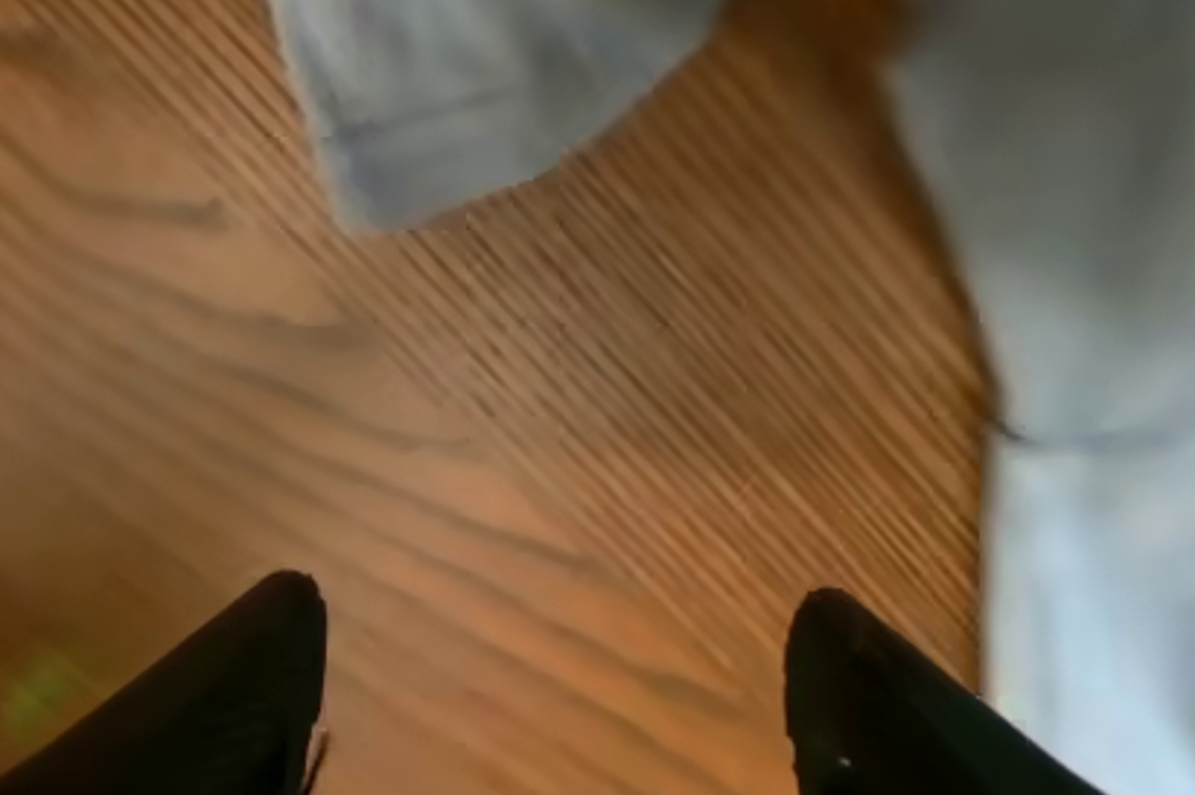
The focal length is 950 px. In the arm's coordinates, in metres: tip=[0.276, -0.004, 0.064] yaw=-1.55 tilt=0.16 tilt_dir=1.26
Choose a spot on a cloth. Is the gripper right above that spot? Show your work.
Cloth: pixel (1190, 82)
Spot straight below the gripper: (620, 326)
Error right in the image ≈ 0.079 m
Error up in the image ≈ 0.044 m
Image right, in the arm's axes = (cos(yaw), sin(yaw)) = (cos(-1.55), sin(-1.55)) = (0.021, -1.000)
Image up, in the arm's axes = (-sin(yaw), cos(yaw)) = (1.000, 0.021)
Move = error right · image right + error up · image up = 0.079 · (0.021, -1.000) + 0.044 · (1.000, 0.021) = (0.046, -0.078) m
Target = tip + move = (0.276, -0.004) + (0.046, -0.078) = (0.322, -0.082) m
Length of the move = √(0.046² + (-0.078)²) = 0.091 m
Lined up (within 0.02 m)? 0.091 ≥ 0.02, so no
